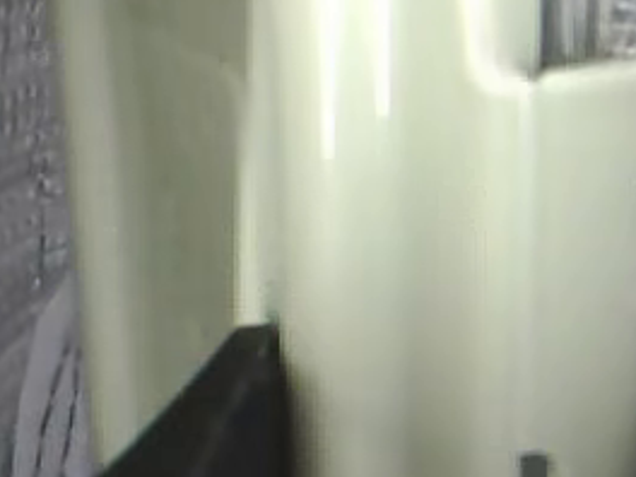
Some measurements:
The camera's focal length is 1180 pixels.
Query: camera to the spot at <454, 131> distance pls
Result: roughly 0.089 m
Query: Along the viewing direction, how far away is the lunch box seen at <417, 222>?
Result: roughly 0.094 m
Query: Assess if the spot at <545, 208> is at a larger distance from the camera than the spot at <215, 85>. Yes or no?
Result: no
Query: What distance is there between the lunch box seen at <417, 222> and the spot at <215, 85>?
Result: roughly 0.034 m
